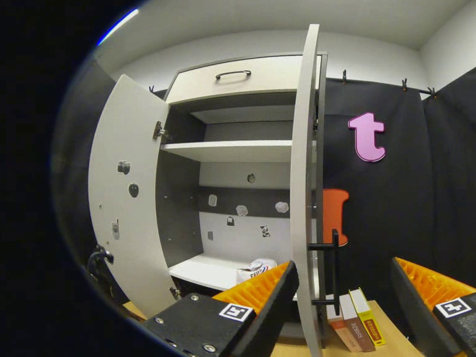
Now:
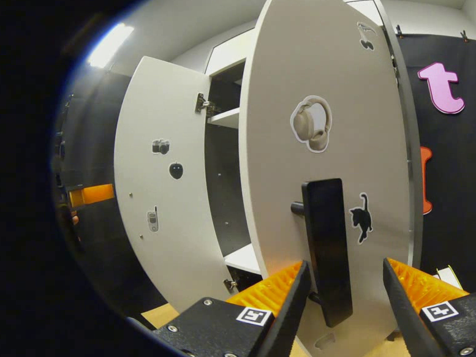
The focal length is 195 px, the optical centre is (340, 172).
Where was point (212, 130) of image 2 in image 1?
[163, 157]
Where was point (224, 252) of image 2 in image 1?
[168, 264]
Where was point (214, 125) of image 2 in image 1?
[167, 152]
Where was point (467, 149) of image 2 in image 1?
[380, 192]
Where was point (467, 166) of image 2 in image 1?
[379, 207]
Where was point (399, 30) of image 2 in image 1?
[344, 76]
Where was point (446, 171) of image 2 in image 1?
[359, 210]
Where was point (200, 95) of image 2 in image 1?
[158, 123]
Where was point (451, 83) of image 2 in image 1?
[376, 133]
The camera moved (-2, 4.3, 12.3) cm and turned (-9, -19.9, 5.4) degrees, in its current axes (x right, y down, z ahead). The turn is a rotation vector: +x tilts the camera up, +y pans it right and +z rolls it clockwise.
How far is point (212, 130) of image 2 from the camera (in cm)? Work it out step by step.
Same point in image 1: (163, 157)
Lens distortion: too large to triangulate
Depth ≈ 45.7 cm
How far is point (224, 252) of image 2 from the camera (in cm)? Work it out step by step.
Same point in image 1: (168, 264)
Lens distortion: too large to triangulate
Depth ≈ 45.7 cm
